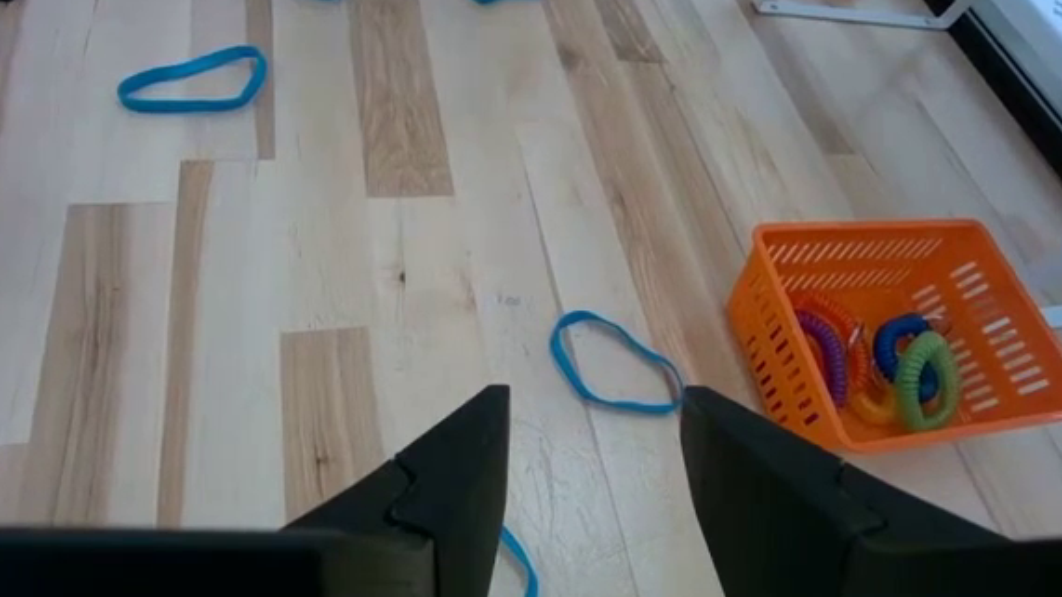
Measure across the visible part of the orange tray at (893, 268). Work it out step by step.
Actual size ≈ 15.7 cm
Edges: (738, 339), (1052, 331)
Size in pixels = √((1052 - 738)² + (339 - 331)²) = 314 px
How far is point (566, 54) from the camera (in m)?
0.408
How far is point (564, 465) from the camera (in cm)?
26.8
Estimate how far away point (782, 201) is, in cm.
38.9
